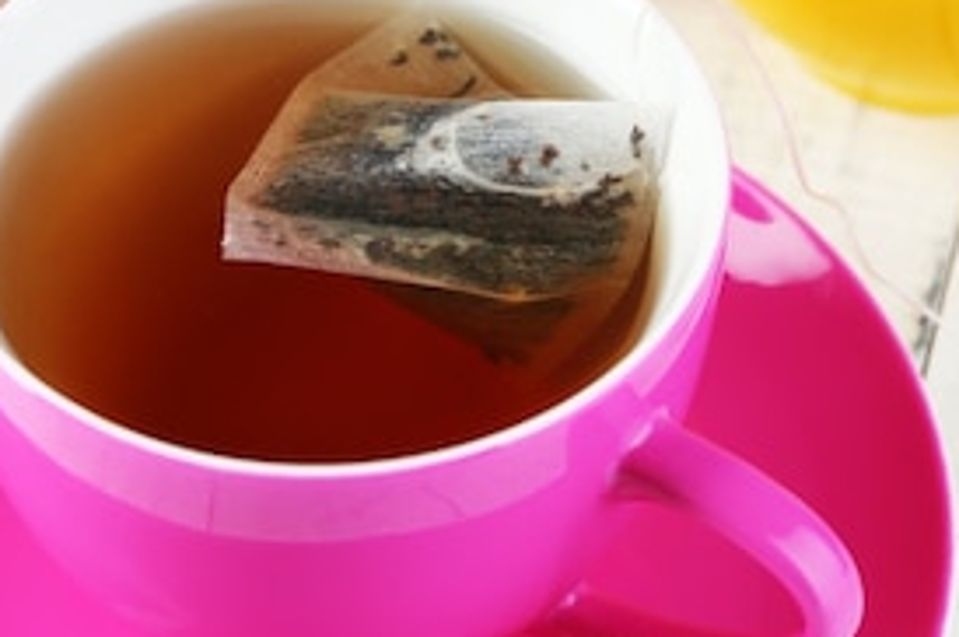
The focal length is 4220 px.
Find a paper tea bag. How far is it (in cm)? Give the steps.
Location: (453, 190)
Opposite edges: (260, 145), (649, 236)
Size in the image = sqrt((649 - 260)**2 + (236 - 145)**2) = 400 px
Physical size ~ 4.8 cm
Depth = focal length * physical size / size in the image = 4220 * 4.8 / 400 = 50.6 cm
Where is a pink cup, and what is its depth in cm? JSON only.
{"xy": [407, 512], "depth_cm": 46.5}
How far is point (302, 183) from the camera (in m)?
0.515
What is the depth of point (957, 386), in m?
0.572
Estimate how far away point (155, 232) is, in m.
0.528
